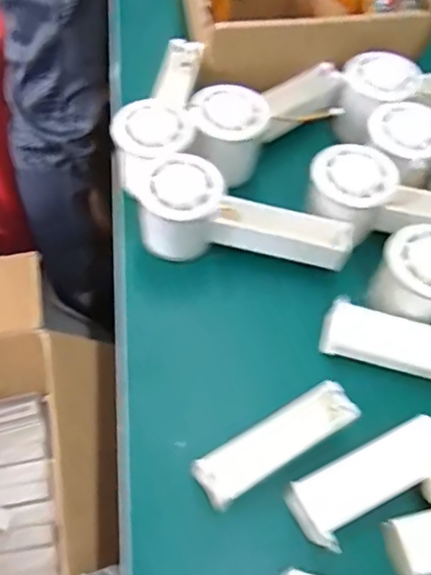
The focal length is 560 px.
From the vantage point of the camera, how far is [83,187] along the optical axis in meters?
1.007

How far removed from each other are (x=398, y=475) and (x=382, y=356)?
8.3cm

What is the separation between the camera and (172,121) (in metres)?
0.422

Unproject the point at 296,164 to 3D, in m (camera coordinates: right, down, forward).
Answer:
(0.069, -0.105, 0.495)

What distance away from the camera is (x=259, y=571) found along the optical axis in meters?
0.328

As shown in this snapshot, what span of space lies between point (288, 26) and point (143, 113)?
0.152 m

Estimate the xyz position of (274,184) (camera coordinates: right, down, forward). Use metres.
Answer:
(0.051, -0.089, 0.496)

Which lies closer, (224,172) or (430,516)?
(430,516)

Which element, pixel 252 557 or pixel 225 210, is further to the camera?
pixel 225 210

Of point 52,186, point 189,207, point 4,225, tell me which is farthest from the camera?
point 4,225

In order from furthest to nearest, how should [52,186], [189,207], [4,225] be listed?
1. [4,225]
2. [52,186]
3. [189,207]

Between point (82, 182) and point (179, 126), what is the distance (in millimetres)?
613

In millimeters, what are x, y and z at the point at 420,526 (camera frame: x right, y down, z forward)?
(118, 138, 319)

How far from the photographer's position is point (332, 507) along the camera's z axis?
12.69 inches

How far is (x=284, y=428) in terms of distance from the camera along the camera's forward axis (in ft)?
1.092

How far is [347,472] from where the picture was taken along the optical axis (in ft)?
1.091

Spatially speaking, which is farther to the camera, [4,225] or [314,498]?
[4,225]

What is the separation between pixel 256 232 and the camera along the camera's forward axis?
0.405 m

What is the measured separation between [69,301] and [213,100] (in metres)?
0.846

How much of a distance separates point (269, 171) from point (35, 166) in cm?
58.7

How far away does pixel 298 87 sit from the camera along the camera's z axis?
0.489 m

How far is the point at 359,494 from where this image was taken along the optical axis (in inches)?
12.83

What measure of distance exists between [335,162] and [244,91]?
91mm
